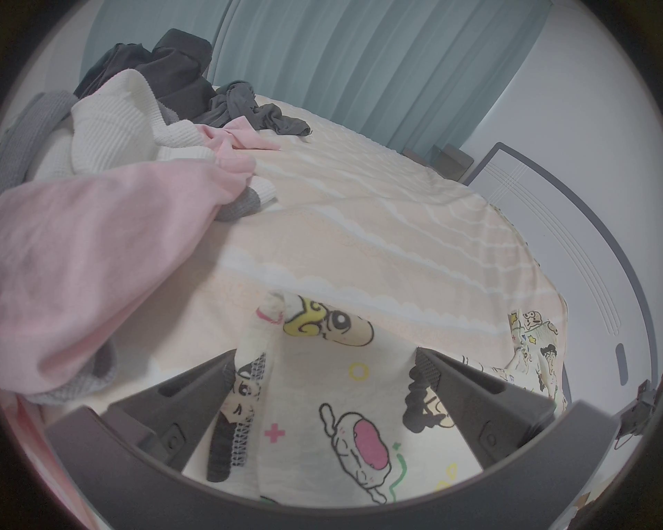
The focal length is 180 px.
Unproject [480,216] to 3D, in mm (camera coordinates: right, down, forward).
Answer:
(448, -143, 420)

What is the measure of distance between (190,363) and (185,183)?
8.7 cm

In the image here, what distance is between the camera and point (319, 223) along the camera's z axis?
15.6 cm

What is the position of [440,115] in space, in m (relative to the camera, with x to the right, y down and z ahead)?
(0.771, -1.040, 0.880)

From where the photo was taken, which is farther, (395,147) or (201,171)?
(395,147)

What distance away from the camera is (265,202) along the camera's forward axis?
0.148m

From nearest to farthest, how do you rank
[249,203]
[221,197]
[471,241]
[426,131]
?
[221,197] < [249,203] < [471,241] < [426,131]

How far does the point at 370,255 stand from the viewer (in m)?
0.163

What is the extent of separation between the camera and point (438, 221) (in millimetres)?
318

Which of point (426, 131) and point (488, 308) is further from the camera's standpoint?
point (426, 131)

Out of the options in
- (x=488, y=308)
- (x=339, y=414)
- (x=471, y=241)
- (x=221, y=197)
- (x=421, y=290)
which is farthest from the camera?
(x=471, y=241)

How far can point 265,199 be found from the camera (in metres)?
0.147

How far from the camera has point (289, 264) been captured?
0.383 feet

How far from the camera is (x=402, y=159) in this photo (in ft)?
2.308

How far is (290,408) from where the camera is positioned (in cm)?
6.6

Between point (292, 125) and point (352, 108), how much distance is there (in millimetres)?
902

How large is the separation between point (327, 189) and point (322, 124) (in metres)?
0.528

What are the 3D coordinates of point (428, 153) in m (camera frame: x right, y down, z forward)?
(0.761, -0.860, 1.128)

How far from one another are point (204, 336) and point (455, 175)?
1376 mm

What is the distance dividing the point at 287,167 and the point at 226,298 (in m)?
0.190

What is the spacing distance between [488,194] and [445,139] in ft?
1.967

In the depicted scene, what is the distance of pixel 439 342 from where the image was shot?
0.134 metres
